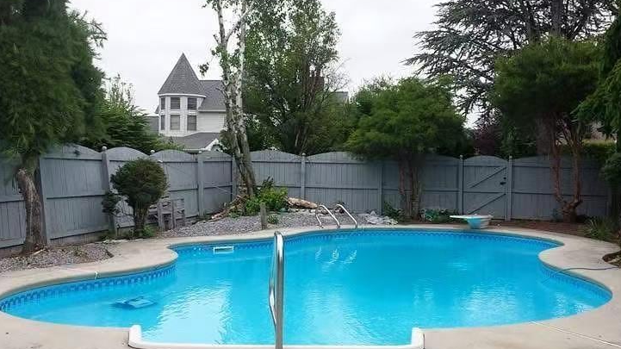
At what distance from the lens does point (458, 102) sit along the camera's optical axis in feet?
72.3

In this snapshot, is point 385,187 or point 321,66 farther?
point 321,66

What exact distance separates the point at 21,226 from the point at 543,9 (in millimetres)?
19622

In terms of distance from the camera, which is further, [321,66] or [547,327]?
[321,66]

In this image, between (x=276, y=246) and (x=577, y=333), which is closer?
(x=276, y=246)

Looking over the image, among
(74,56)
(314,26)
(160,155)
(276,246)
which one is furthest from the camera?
(314,26)

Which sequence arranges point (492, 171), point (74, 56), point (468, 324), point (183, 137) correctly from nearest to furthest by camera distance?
point (468, 324)
point (74, 56)
point (492, 171)
point (183, 137)

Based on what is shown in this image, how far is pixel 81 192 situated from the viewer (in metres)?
12.0

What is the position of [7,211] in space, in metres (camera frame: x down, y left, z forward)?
(0.64, 5.25, 10.06)

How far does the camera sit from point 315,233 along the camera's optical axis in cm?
1504

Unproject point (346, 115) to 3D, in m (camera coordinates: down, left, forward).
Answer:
(-2.38, -1.45, 23.53)

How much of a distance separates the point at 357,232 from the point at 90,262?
7.66 m

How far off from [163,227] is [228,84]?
5.22m

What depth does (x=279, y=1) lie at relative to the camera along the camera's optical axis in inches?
699

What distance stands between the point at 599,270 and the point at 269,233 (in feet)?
23.4

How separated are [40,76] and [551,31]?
18554 mm

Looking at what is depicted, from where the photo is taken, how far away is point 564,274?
9576 mm

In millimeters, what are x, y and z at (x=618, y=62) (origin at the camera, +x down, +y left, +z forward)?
(-1559, -4293, 8245)

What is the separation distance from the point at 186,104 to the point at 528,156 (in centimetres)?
2461

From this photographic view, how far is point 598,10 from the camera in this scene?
69.1 feet

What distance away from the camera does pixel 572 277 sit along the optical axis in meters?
9.36

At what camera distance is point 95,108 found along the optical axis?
11400mm

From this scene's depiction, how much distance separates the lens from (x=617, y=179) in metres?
12.0
